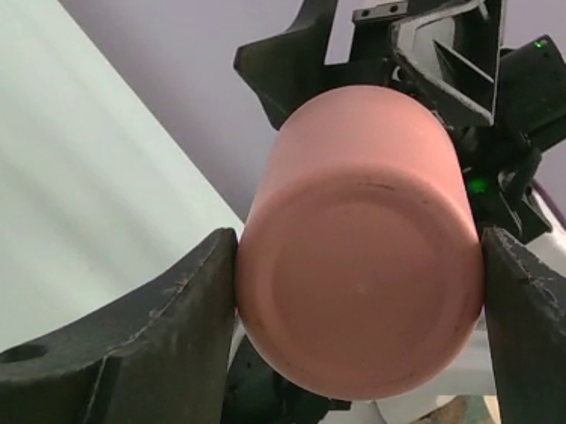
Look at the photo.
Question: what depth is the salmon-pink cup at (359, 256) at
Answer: 13.6 cm

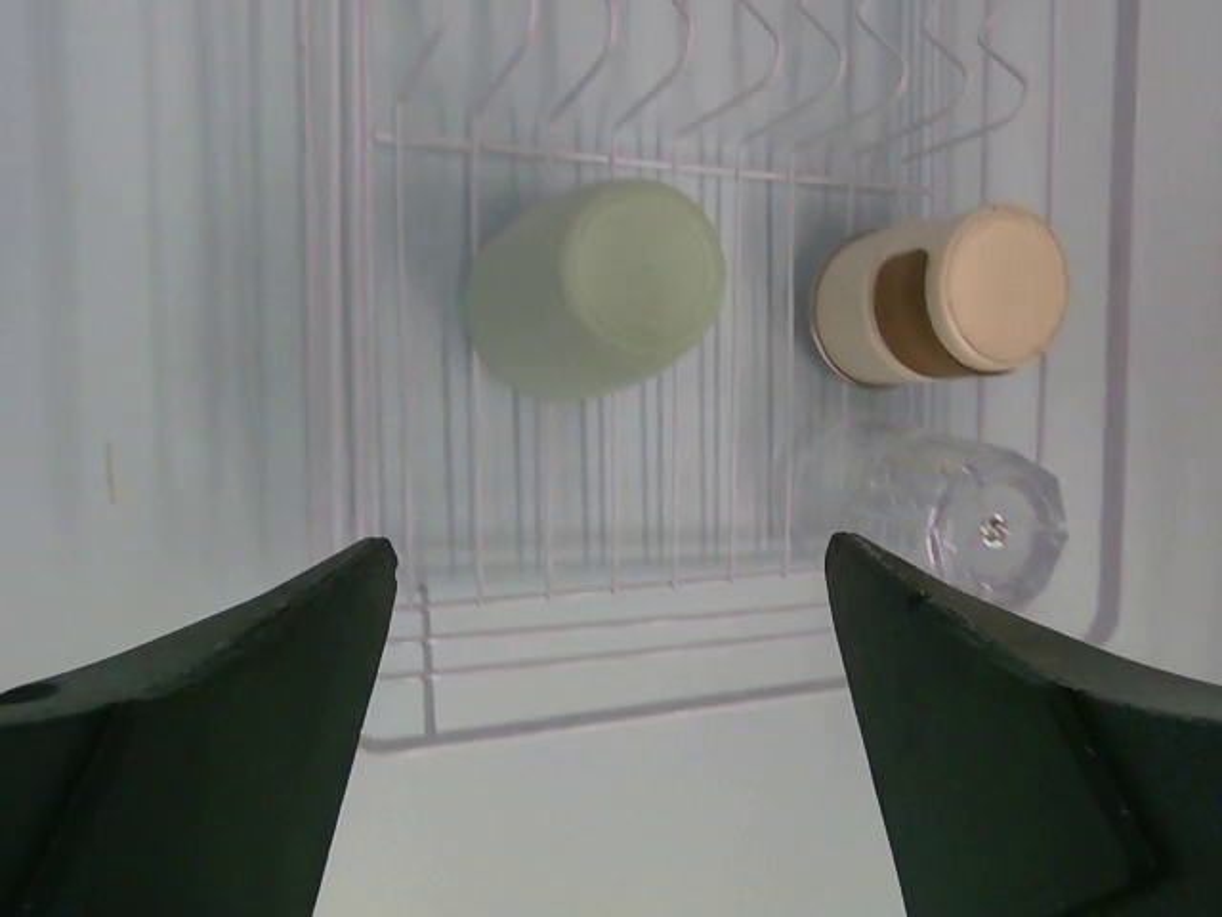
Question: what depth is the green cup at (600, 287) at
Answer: 21.6 cm

